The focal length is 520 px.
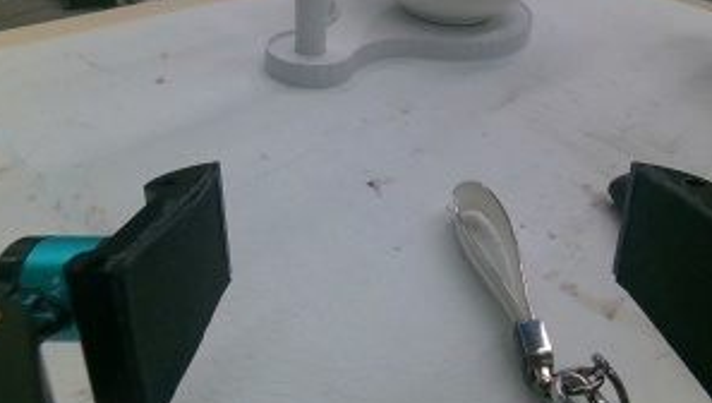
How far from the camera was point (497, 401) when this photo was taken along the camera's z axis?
0.174 metres

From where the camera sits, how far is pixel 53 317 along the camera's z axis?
7.6 cm

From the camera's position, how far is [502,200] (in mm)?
256

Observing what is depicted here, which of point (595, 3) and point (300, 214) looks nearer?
point (300, 214)

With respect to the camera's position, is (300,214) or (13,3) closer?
(300,214)

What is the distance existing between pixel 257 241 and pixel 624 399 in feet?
0.481

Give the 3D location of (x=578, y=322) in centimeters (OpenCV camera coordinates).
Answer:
(8.8, 4.7, 20.1)

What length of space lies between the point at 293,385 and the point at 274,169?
118mm

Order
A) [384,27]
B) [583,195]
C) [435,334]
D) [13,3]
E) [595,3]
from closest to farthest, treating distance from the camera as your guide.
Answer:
[435,334] < [583,195] < [384,27] < [595,3] < [13,3]

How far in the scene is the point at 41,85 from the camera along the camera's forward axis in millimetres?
306

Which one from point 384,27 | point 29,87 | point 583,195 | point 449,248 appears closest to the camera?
point 449,248

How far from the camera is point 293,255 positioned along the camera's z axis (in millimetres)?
217

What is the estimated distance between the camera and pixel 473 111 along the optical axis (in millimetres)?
323

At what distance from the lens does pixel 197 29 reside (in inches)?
14.90

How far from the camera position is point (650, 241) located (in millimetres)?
91

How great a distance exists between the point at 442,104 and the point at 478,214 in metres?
0.114

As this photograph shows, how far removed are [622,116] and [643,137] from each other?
0.026 meters

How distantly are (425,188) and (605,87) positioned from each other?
0.643ft

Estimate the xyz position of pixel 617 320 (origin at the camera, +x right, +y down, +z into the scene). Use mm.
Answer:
(104, 47, 204)

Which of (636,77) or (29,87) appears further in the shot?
(636,77)

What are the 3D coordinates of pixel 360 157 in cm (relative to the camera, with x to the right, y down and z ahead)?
(0.3, -2.4, 27.4)

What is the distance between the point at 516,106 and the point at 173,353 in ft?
0.975

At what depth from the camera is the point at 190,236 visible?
0.087 m
